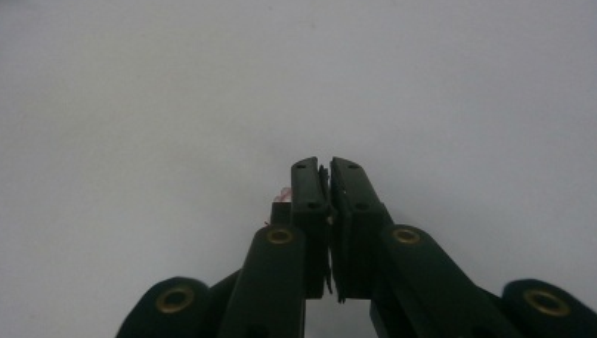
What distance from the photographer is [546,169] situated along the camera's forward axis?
0.510 ft

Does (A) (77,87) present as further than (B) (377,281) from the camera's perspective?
Yes

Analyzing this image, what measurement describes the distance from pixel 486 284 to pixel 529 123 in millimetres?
91

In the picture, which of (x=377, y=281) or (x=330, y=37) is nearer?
(x=377, y=281)

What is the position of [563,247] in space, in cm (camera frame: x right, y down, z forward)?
(11.2, 3.3, 13.7)

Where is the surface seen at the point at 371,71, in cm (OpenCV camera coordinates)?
(4.4, -5.9, 19.4)

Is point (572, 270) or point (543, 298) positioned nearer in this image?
point (543, 298)

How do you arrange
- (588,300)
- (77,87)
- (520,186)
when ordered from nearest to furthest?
(588,300), (520,186), (77,87)

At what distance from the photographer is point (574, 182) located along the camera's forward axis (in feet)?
0.50

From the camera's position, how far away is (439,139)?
0.549 ft

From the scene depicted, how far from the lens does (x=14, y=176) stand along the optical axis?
171 mm

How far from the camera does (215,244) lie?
147 mm

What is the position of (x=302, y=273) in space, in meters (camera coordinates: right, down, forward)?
(0.001, 0.020, 0.062)

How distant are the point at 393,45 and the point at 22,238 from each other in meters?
0.23

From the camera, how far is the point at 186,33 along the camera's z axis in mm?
223

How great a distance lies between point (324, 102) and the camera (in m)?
0.18

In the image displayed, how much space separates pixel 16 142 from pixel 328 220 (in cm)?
20.3

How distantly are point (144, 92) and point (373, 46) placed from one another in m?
0.15

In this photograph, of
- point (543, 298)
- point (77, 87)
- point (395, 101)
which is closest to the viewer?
point (543, 298)

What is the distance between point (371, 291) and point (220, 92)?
15.2cm

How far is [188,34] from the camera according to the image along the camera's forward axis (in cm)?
22.2

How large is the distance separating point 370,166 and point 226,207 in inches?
2.90

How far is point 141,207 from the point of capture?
15.8 centimetres
